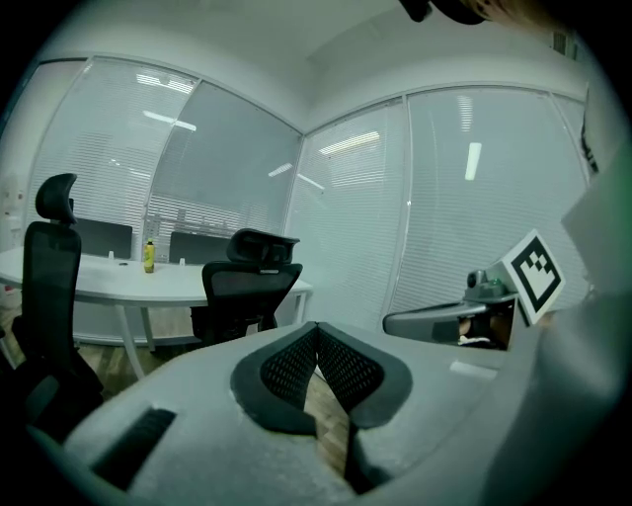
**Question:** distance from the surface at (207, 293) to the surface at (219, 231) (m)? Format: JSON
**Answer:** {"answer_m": 0.770}

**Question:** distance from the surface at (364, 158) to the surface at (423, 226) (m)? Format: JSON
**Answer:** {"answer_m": 0.686}

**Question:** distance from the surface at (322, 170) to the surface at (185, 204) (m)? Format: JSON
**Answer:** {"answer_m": 1.213}

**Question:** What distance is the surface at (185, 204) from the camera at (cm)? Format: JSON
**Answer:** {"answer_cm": 90.8}

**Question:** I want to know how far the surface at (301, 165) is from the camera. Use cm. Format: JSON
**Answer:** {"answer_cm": 153.5}

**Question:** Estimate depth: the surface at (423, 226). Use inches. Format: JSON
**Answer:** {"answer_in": 29.1}

